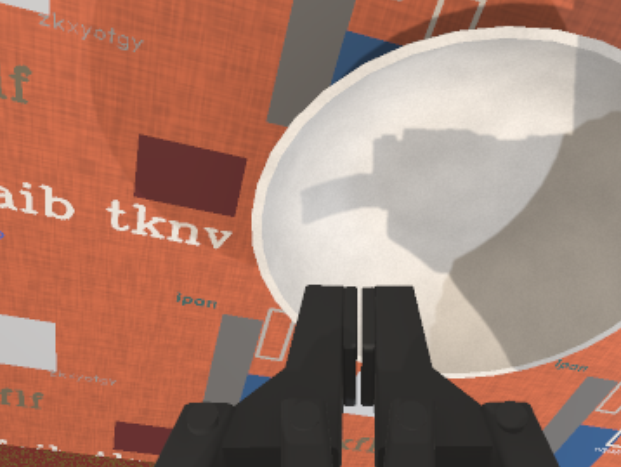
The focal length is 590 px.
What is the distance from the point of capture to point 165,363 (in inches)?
11.21

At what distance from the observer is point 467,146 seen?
0.630 feet

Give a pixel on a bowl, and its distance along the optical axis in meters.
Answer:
(490, 193), 0.205 meters

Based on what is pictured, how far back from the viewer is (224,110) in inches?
7.62

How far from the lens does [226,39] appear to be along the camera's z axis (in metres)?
0.177

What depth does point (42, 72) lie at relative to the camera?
0.620ft

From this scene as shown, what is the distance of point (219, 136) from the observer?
20.1cm

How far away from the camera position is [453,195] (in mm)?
206

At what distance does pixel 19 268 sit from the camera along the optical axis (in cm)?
24.8
